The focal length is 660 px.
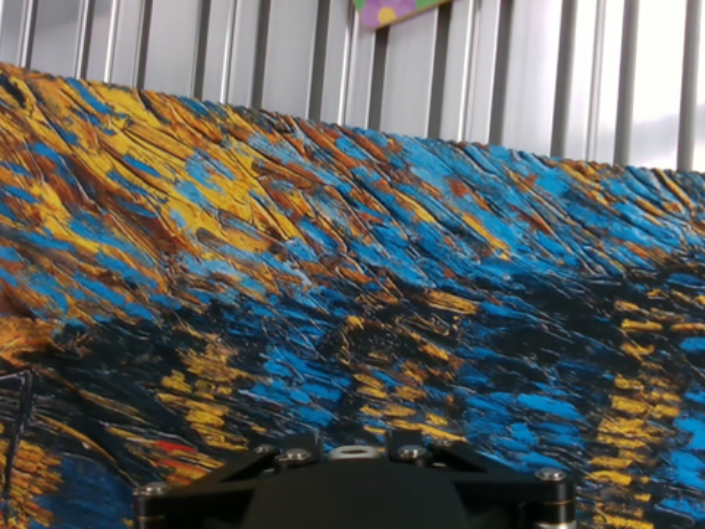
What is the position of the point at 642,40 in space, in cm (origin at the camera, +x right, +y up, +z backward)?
(19.4, 14.9, -44.5)

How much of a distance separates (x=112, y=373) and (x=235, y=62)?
0.734ft

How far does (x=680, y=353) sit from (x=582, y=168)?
0.135 m

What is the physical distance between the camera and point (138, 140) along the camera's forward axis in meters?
0.452

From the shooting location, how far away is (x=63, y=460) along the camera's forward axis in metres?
0.433

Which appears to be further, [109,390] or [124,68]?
[124,68]

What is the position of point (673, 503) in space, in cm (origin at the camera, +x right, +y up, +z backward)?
(20.3, -15.1, -41.8)

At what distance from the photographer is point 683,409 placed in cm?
42.3

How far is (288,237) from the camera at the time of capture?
0.443 meters

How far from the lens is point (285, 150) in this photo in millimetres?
446

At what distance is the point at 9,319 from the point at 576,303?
374 mm

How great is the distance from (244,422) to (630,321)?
0.850 feet

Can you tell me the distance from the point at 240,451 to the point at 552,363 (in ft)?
0.693

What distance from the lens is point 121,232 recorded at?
44.7 cm

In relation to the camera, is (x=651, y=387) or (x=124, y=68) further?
(x=124, y=68)

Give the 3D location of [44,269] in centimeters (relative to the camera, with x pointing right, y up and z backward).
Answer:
(-20.3, -0.3, -44.1)

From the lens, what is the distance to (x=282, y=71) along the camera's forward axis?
0.455 m

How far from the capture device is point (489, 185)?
439mm

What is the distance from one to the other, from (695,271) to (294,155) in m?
0.273

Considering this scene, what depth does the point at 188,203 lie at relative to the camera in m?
0.447
